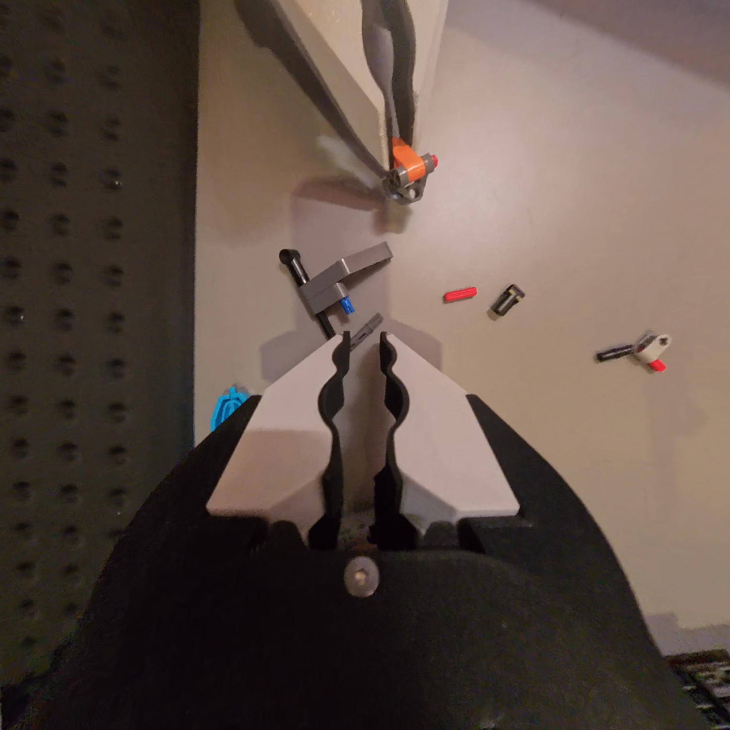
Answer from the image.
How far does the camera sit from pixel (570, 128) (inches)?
The depth is 6.0 in.
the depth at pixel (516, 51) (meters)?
0.150 m from the camera.
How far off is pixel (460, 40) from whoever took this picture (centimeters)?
Around 14.9 cm.
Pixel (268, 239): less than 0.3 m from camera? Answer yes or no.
Yes
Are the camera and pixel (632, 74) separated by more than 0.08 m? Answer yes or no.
Yes
